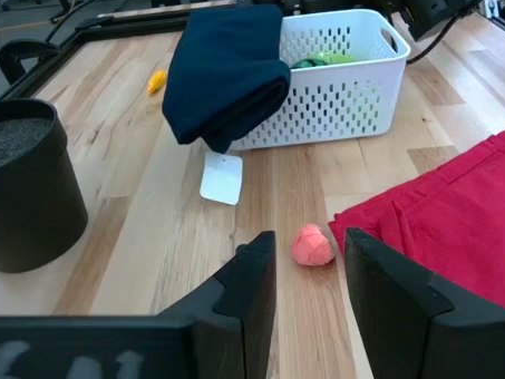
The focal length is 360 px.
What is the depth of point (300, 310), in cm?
23.9
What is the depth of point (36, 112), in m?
0.294
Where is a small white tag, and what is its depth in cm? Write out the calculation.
Location: (220, 190)
Endpoints: (203, 175), (241, 181)
Span in the image = √((241 − 203)² + (181 − 175)²) = 38 px
True span ≈ 3.4 cm
Distance from the camera = focal length × true span ÷ span in the image = 360 × 3.4 ÷ 38 = 32.2 cm
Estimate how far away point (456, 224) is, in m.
0.265
